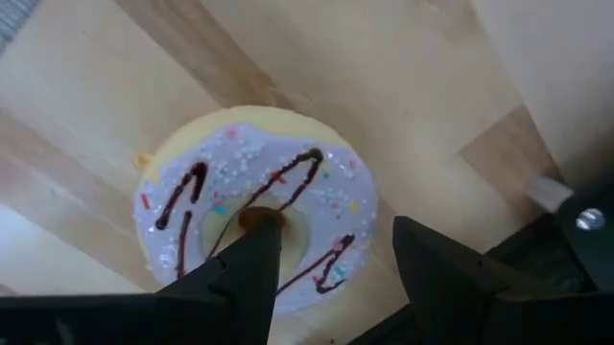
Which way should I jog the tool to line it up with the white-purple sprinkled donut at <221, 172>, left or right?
left

